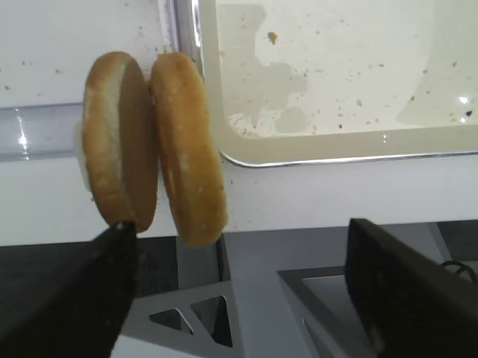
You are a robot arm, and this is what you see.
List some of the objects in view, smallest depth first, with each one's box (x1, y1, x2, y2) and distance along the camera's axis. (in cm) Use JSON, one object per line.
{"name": "bread bun", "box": [150, 53, 227, 247], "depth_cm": 14.2}
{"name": "bread bun", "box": [82, 52, 158, 232], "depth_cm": 14.6}
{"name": "clear plastic container", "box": [0, 0, 176, 161], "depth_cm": 21.6}
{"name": "beige tray", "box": [196, 0, 478, 166], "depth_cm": 22.4}

